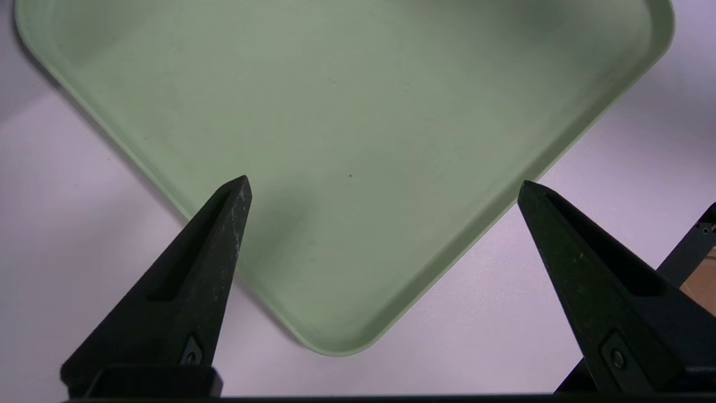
point x=220, y=46 z-depth (cm) ... 21.2
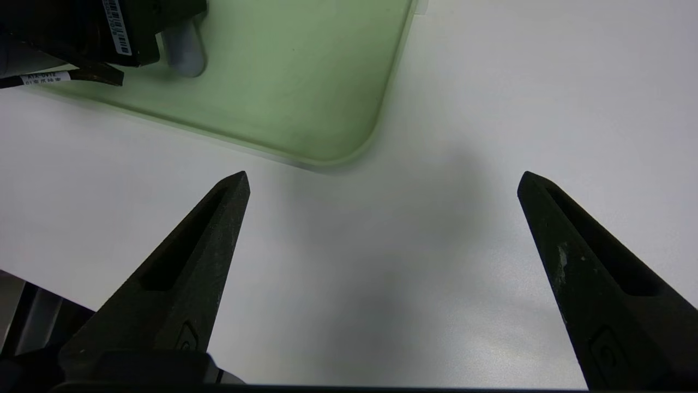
point x=654, y=184 z-depth (cm) ... 18.5
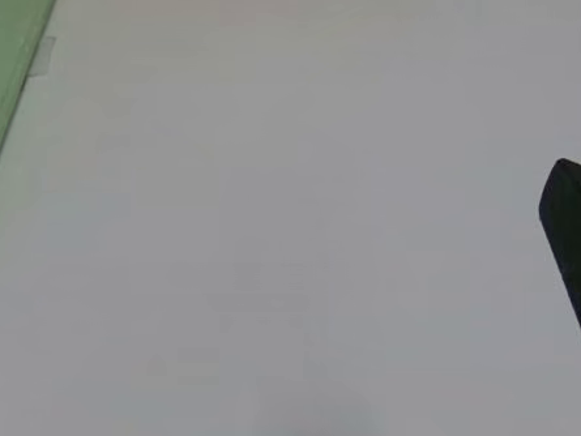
point x=317, y=25 z-depth (cm) ... 37.4
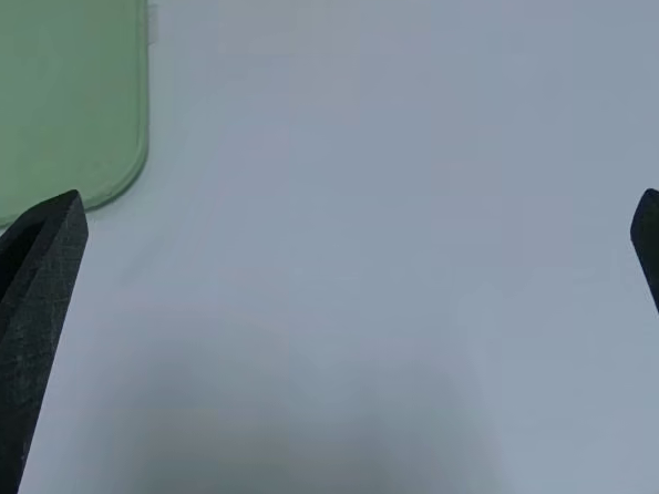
point x=404, y=79 z-depth (cm) ... 36.6
